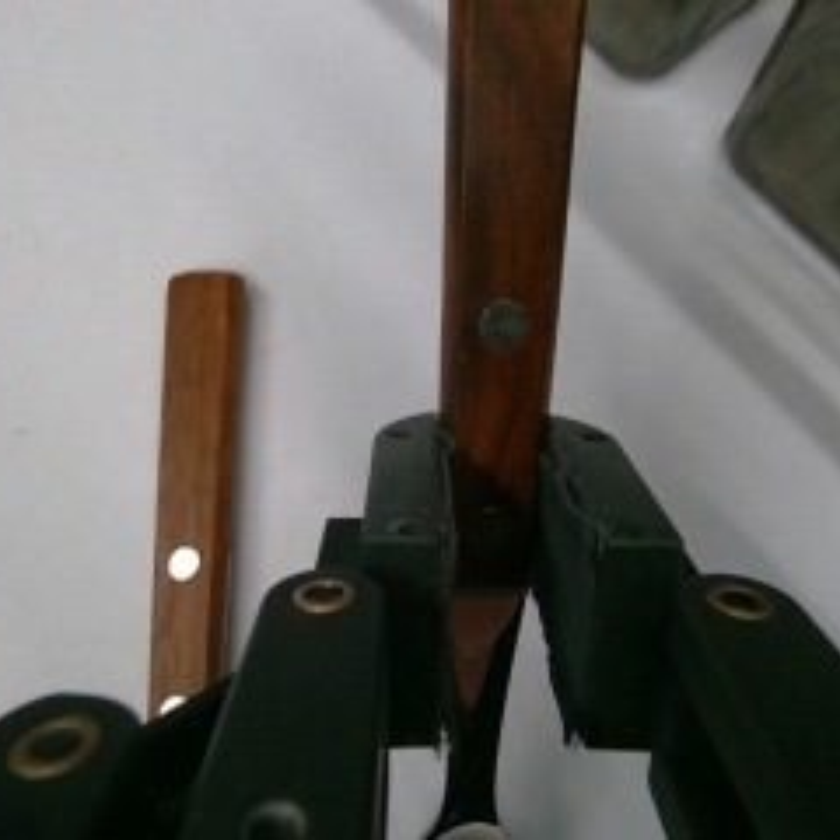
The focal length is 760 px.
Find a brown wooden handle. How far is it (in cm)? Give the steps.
Position in the image: (204, 299)
Edge pixels: (157, 491), (231, 495)
Span in the image = sqrt((231 - 157)**2 + (495 - 491)**2) = 74 px
True span ~ 1.4 cm
Depth = focal length * true span / span in the image = 760 * 1.4 / 74 = 14.4 cm
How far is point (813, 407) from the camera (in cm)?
15.1
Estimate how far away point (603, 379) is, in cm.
15.7
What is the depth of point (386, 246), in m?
0.168
